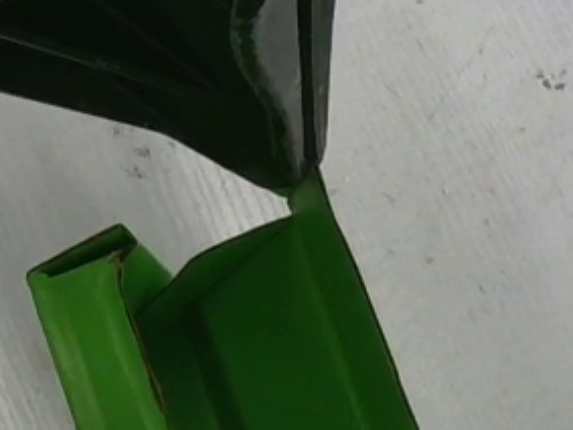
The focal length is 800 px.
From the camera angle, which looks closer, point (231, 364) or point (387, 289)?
point (231, 364)

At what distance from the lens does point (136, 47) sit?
0.435 ft

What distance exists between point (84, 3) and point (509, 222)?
7.18 inches

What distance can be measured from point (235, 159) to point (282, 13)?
0.141 ft

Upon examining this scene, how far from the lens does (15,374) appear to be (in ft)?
0.778

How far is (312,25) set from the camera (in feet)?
0.447

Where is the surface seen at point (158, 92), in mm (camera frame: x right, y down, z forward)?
(-23, -22, 147)

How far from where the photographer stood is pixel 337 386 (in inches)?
6.89

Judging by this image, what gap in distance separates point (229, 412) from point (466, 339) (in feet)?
0.282

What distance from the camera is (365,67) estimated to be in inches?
10.98

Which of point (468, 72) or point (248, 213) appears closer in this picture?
point (248, 213)

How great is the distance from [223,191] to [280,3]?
0.471ft

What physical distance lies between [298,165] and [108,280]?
0.144 feet

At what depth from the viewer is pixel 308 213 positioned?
0.558ft

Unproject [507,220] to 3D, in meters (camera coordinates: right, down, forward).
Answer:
(0.075, 0.002, 0.270)

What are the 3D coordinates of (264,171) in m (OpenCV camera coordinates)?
(-0.004, -0.009, 0.164)

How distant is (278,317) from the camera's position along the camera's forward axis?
18.8cm

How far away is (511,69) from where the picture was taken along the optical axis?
28.6cm

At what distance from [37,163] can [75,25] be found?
0.445ft

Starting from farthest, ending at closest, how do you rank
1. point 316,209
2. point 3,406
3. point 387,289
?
1. point 387,289
2. point 3,406
3. point 316,209

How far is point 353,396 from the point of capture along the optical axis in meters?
0.171

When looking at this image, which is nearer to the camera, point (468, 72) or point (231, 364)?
point (231, 364)

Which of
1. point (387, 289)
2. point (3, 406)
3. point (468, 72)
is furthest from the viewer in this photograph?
point (468, 72)
